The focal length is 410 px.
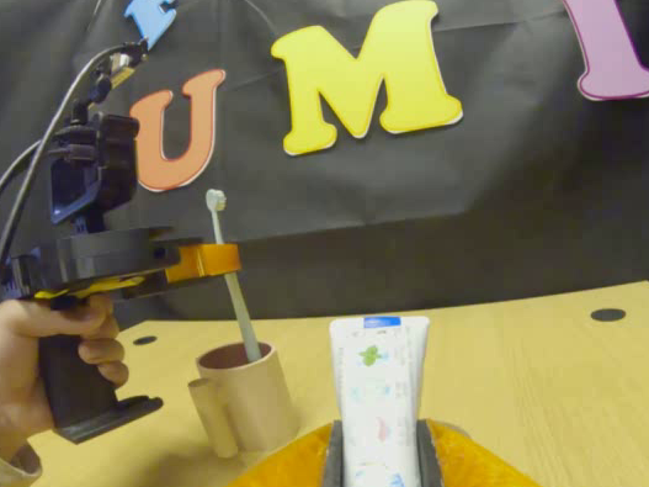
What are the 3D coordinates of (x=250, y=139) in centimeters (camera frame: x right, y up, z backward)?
(-16.7, 25.3, -82.5)

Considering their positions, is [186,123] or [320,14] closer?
[320,14]

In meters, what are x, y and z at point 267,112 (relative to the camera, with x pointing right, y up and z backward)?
(-0.130, 0.317, -0.805)

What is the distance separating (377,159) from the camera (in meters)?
0.70

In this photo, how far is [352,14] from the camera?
0.71 meters

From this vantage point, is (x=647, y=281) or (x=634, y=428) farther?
(x=647, y=281)

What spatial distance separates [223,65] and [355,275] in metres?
0.66

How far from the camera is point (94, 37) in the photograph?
1.13m

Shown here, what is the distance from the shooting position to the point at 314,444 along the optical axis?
121mm

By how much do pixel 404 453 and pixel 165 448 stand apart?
1.084 feet

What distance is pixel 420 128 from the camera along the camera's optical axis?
660 mm

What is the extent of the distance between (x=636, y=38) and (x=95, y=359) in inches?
32.45

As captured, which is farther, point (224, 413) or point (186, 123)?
point (186, 123)

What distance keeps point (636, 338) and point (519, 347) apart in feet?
0.50

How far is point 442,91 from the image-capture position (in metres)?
0.63

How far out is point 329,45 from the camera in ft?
2.41

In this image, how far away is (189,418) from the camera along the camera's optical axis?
15.51 inches
